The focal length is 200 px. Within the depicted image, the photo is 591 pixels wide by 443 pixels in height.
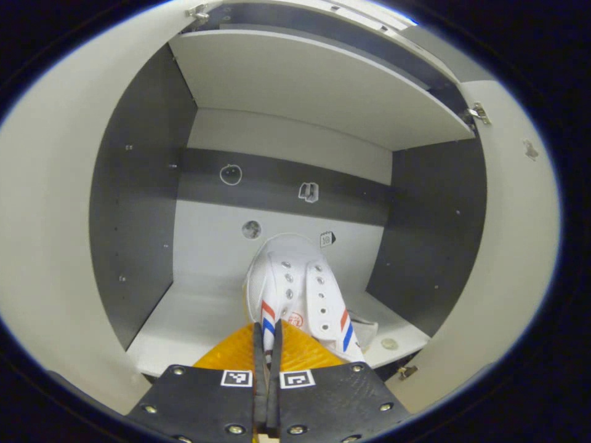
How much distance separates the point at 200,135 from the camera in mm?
332

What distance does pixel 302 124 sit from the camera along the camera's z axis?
386 mm

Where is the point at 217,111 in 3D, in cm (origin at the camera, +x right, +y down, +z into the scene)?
(-15.7, -27.0, 33.2)

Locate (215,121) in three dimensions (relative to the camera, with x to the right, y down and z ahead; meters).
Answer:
(-0.158, -0.240, 0.336)

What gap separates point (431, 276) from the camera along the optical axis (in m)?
0.317

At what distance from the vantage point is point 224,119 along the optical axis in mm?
340

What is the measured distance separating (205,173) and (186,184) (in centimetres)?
4.5

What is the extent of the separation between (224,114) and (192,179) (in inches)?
6.94

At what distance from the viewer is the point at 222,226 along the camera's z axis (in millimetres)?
370

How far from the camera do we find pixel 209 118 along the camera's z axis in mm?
331

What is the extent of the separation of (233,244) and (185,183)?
0.568 ft

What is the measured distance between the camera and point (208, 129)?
335 millimetres

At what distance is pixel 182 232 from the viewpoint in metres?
0.348

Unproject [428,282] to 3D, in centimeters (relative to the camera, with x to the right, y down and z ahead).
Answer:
(28.1, 13.9, 32.1)

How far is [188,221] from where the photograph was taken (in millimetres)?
349
